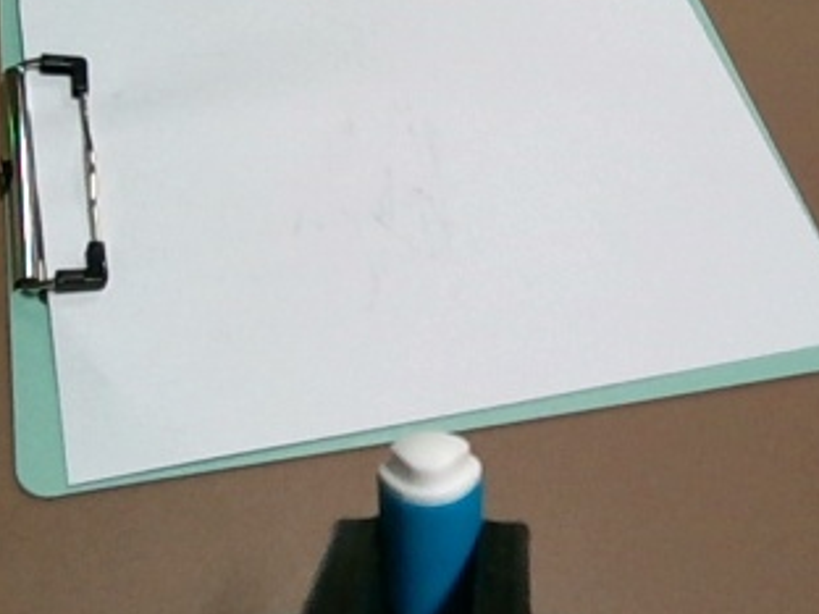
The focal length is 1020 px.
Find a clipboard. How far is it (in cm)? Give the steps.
Pixel: (423, 150)
Edge pixels: (9, 224), (793, 187)
Span in the image = sqrt((793 - 9)^2 + (224 - 187)^2) = 785 px
Physical span ≈ 30.7 cm
Distance from the camera = focal length * physical span / span in the image = 1020 * 30.7 / 785 = 39.9 cm
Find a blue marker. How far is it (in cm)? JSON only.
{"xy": [429, 476], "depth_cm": 14.3}
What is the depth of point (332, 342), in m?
0.33
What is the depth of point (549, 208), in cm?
39.4
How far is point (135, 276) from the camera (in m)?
0.33
